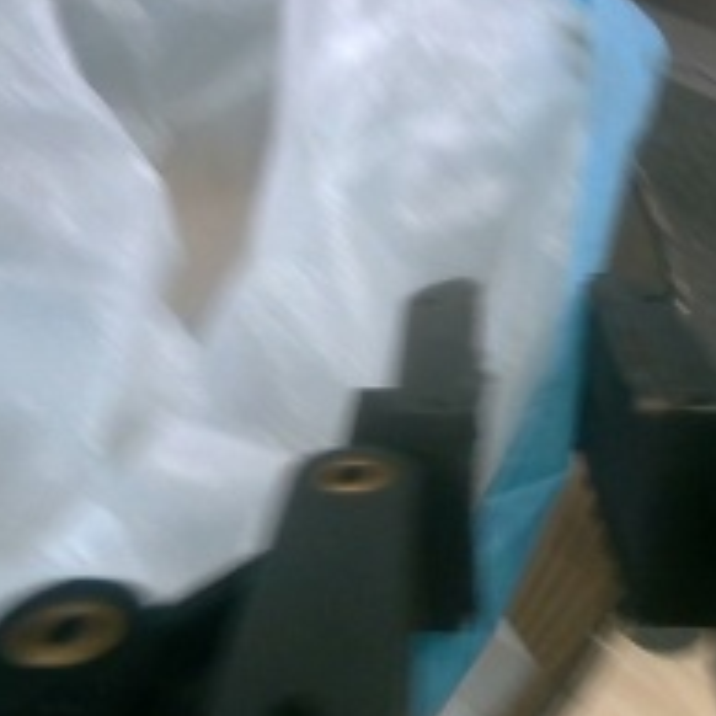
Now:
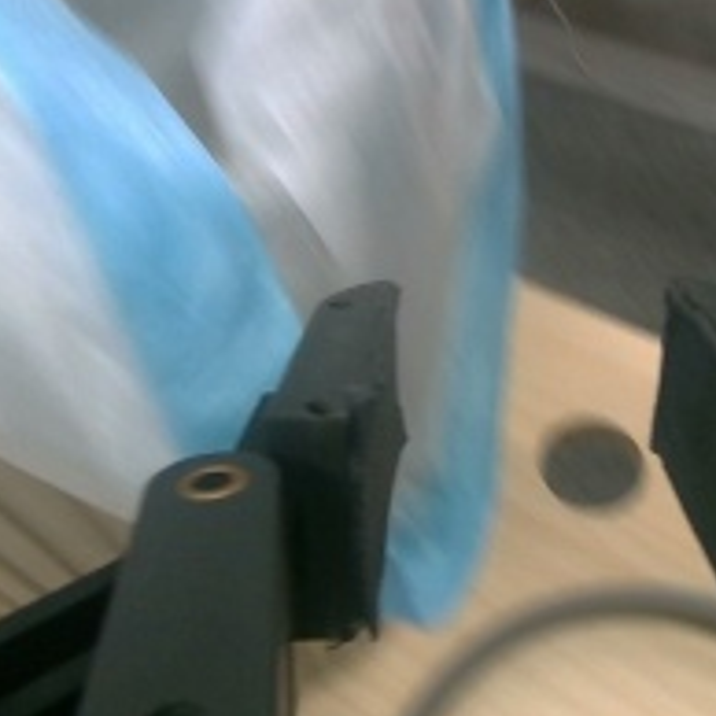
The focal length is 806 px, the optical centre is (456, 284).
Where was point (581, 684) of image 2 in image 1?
out of view
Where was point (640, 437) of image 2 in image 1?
hidden
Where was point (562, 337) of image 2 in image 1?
hidden
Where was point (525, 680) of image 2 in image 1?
out of view
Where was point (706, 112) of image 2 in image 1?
out of view
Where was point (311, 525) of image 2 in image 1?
on the gripper
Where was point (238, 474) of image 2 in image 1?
on the gripper
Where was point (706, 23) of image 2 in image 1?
out of view
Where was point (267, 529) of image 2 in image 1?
on the gripper
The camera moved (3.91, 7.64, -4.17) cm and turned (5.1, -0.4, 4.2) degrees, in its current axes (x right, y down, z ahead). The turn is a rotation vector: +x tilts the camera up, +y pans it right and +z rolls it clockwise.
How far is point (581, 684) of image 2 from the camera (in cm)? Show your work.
Match in image 1: out of view, so can't triangulate
Estimated depth ≈ 31.4 cm
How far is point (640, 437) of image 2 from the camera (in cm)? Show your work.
Match in image 1: hidden, so can't triangulate
Estimated depth ≈ 38.7 cm
